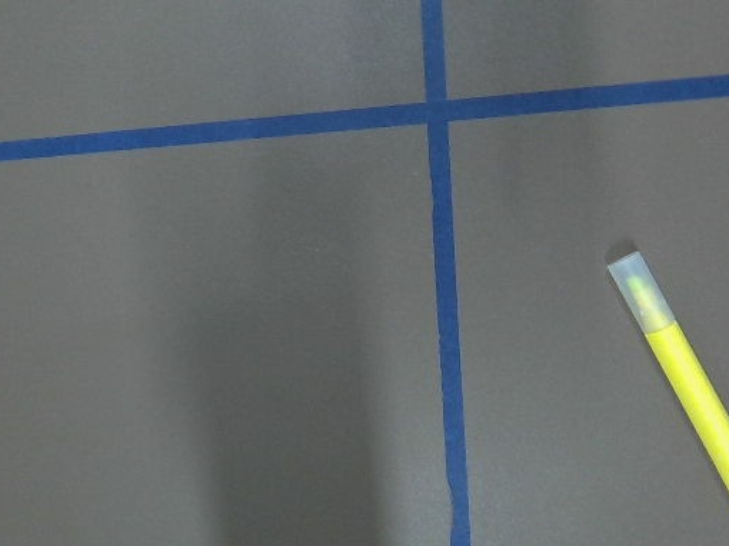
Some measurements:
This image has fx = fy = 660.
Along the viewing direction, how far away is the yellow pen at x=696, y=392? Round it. About 0.30 m
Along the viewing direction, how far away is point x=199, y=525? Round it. About 0.34 m
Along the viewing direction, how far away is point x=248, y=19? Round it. About 0.33 m
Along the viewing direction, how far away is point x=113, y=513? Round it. About 0.34 m
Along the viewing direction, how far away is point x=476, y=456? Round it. About 0.32 m
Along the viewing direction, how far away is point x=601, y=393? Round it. About 0.32 m
